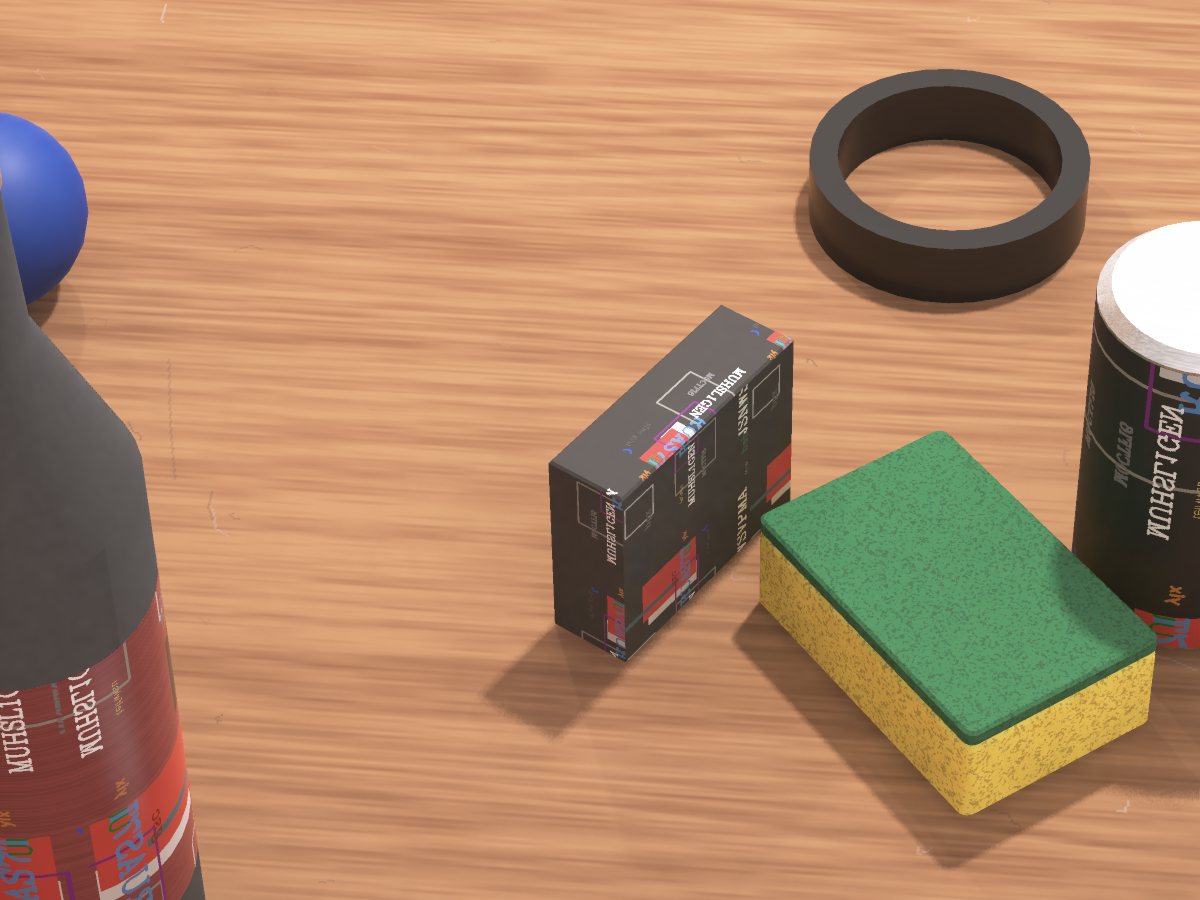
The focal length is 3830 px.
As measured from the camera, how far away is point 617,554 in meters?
1.135

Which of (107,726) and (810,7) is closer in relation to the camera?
(107,726)

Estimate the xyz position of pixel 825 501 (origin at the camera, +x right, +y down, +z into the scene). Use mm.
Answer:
(68, 16, 1162)

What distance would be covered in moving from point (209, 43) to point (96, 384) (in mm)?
181

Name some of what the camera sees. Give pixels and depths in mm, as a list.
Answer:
- sponge (956, 621): 1125 mm
- box (671, 481): 1139 mm

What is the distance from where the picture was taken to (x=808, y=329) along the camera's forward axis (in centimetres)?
127.3

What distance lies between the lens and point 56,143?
1.267m

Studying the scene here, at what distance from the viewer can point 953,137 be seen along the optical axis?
4.400ft

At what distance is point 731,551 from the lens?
119.5cm

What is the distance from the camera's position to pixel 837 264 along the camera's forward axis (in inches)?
51.02

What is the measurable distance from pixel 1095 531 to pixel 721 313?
132mm

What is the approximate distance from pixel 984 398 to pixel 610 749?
0.633ft

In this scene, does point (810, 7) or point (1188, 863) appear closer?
point (1188, 863)

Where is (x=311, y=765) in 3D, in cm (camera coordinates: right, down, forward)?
(-8.6, 9.4, 114.0)

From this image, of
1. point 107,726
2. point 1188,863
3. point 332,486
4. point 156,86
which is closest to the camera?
point 107,726

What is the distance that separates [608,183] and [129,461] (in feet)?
1.314

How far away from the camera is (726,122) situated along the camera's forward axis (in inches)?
53.20

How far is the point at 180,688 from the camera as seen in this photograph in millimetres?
1163
